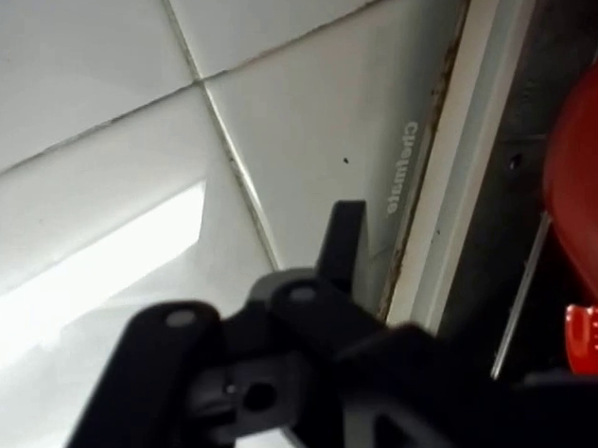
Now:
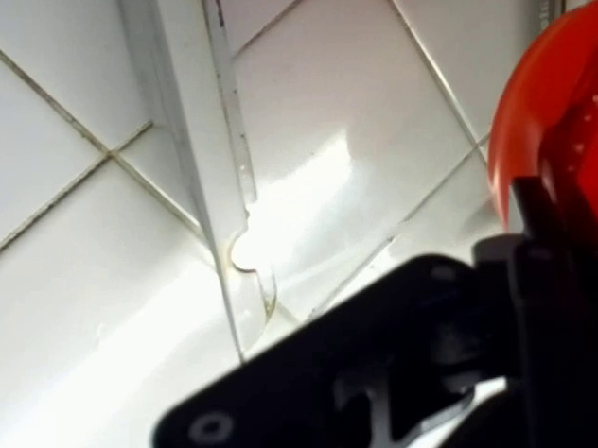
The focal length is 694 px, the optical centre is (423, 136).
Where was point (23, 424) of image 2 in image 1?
out of view
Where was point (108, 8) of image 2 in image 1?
out of view
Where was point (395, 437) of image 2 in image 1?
on the gripper
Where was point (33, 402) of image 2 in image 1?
out of view
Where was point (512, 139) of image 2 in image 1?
moved
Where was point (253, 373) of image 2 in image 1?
on the gripper
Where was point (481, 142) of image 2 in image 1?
hidden
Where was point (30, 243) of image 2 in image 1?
out of view
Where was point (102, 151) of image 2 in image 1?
out of view
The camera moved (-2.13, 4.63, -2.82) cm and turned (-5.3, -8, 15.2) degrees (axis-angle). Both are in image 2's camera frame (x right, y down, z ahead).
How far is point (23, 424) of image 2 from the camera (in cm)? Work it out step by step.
Same point in image 1: out of view, so can't triangulate
Depth ≈ 23.6 cm
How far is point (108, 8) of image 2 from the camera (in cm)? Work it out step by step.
Same point in image 1: out of view, so can't triangulate
Depth ≈ 20.8 cm
